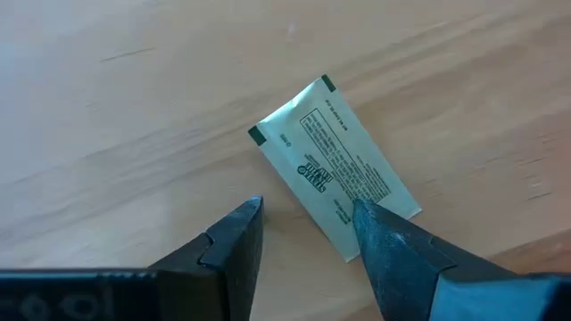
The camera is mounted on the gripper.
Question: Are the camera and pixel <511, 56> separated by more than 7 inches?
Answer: nope

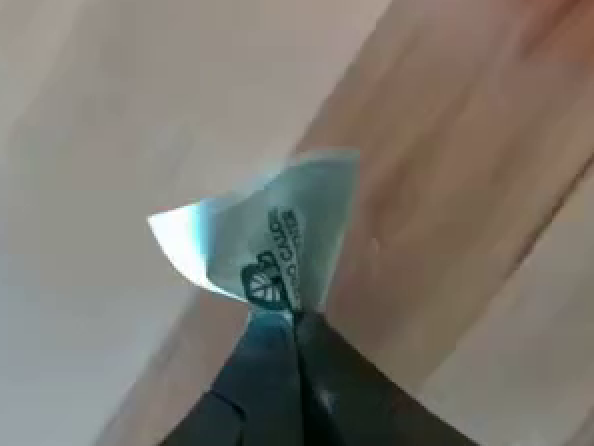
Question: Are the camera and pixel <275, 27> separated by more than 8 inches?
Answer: nope

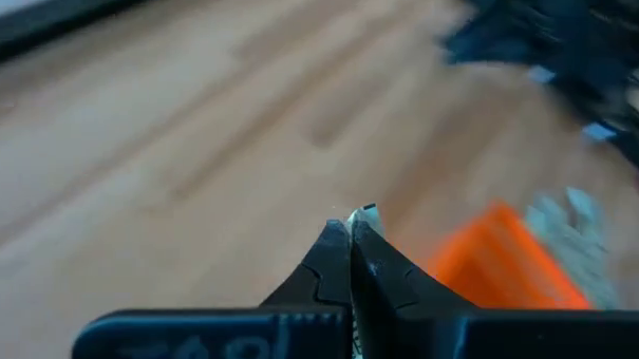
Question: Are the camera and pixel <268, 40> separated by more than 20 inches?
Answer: nope

